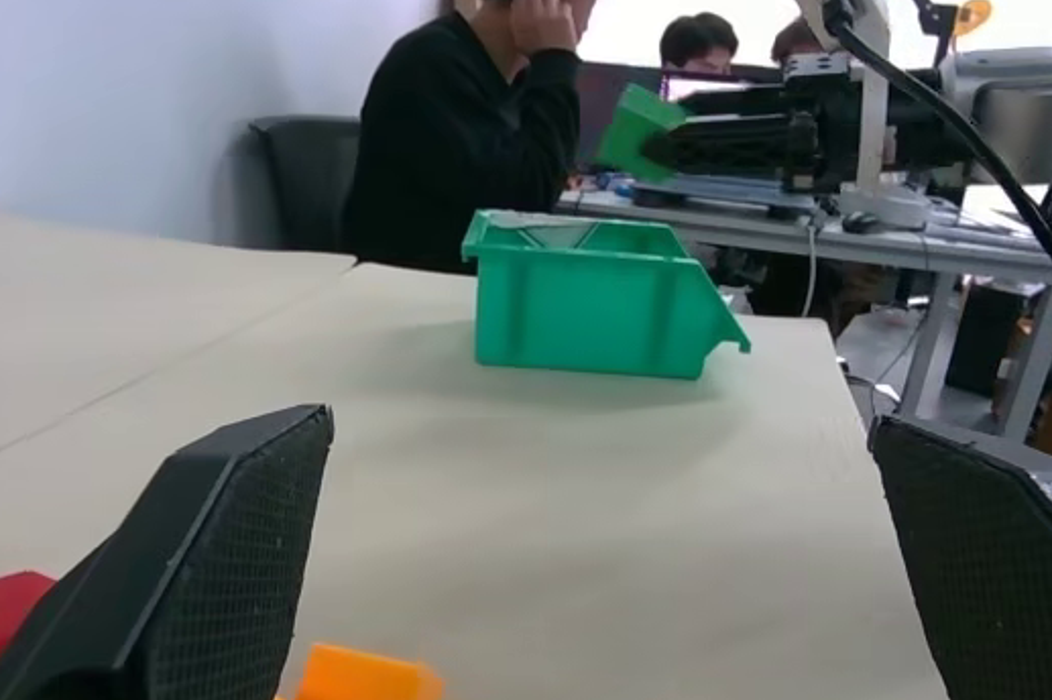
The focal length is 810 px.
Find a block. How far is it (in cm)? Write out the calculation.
Position in the image: (646, 127)
Opposite edges: (630, 174), (658, 95)
Apparent size = √((658 - 630)² + (174 - 95)²) = 84 px
Actual size ≈ 4.3 cm
Distance = focal length × actual size / apparent size = 810 × 4.3 / 84 = 41.5 cm
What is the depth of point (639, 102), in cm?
40.5
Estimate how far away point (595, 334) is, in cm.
49.7
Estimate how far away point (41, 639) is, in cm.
5.8
